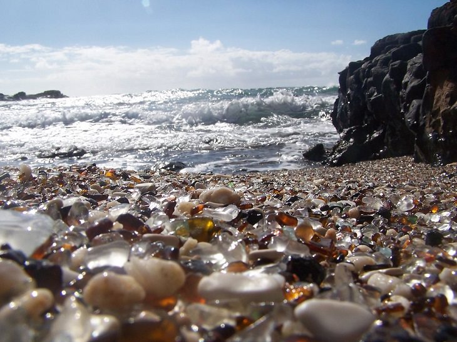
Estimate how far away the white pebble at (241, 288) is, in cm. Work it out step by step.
Edges: (197, 286), (284, 286)
True size ~ 2.0 cm
Size in the image = 284 - 197 = 87 px
Focal length ~ 430 px
Depth = focal length * true size / size in the image = 430 * 2.0 / 87 = 9.9 cm
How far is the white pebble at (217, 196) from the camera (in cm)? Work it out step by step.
Edges: (199, 195), (240, 199)
True size ~ 2.1 cm
Size in the image = sqrt((240 - 199)**2 + (199 - 195)**2) = 41 px
Depth = focal length * true size / size in the image = 430 * 2.1 / 41 = 22.0 cm
